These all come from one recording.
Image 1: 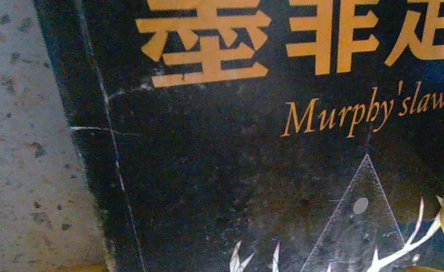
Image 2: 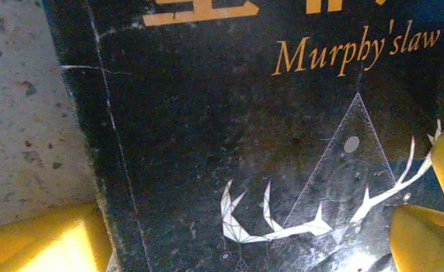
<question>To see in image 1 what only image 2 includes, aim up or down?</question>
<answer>down</answer>
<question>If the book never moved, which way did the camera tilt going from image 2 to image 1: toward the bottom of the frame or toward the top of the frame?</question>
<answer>toward the top of the frame</answer>
